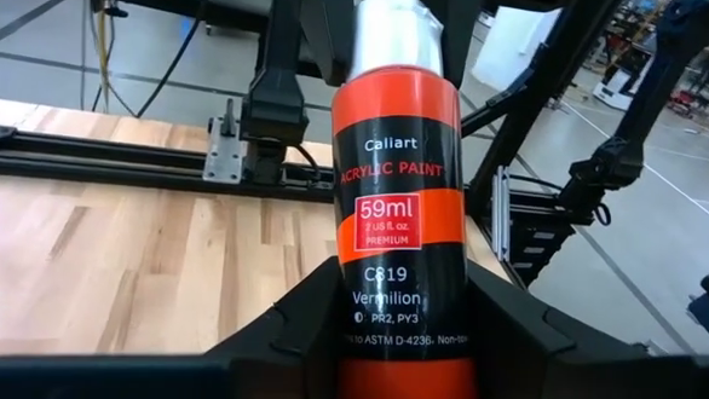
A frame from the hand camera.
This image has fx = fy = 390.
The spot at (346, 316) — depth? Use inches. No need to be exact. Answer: ~3 inches
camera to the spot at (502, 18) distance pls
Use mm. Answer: ~3820 millimetres
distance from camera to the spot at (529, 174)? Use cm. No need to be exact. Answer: ~278 centimetres
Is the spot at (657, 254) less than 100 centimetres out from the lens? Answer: nope
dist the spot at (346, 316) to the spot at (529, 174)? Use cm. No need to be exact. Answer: ~298 centimetres
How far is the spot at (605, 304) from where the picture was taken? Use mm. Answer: ~1875 millimetres
